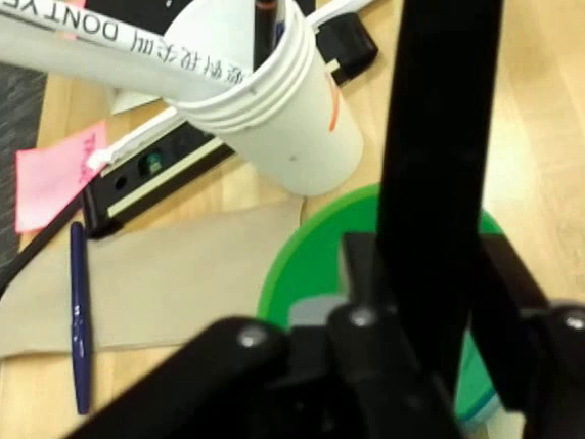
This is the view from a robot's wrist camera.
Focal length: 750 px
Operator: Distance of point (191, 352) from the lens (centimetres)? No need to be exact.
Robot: 11 centimetres.
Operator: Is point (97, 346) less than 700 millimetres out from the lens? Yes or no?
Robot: Yes.
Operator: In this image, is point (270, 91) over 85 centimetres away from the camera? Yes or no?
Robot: No.
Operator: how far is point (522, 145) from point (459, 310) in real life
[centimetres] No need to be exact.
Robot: 25 centimetres.
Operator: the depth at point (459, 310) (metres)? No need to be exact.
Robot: 0.16 metres.
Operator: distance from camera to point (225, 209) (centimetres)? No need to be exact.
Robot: 47 centimetres.
